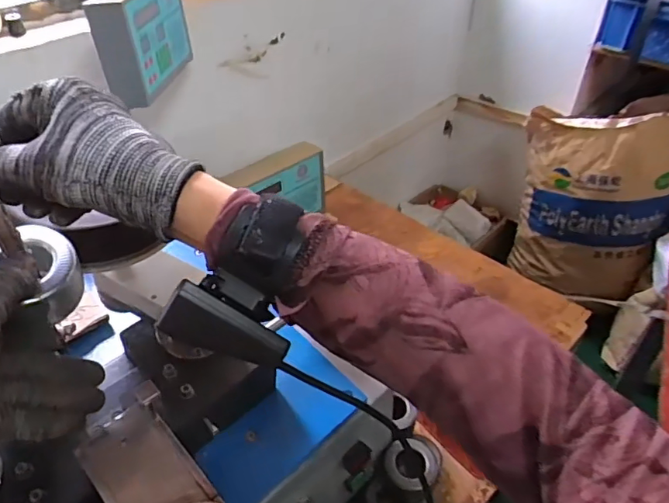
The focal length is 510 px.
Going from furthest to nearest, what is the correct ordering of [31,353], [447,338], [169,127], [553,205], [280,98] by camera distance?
[553,205] > [280,98] > [169,127] > [31,353] > [447,338]

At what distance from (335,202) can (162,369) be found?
2.481 feet

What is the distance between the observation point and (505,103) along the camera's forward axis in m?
1.629

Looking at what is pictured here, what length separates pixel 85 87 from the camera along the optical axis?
0.275 metres

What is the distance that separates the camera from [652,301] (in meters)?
1.401

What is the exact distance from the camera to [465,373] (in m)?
0.245

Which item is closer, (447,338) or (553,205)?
(447,338)

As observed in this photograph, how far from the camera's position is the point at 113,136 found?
259mm

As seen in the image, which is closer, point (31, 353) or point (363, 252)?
point (363, 252)

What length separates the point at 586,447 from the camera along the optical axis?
0.749 ft

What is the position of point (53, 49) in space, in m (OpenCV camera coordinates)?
(-0.454, -0.326, 0.789)

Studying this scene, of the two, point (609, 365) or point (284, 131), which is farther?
point (609, 365)

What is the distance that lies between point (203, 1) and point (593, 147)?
38.65 inches

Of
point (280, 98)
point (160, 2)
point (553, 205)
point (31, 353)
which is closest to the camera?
point (31, 353)

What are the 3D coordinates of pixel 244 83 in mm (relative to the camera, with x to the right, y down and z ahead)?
(-200, -371, 1110)

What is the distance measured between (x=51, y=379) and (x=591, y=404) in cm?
30.7

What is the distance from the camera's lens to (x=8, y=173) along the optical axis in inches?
10.30

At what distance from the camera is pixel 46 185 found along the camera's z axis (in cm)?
25.7

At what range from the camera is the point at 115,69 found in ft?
2.371

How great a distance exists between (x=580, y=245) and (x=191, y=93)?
1120 millimetres

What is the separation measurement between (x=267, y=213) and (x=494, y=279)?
75.6 cm

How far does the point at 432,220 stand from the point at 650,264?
643mm

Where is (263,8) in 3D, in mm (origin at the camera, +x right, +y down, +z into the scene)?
(-151, -515, 1071)
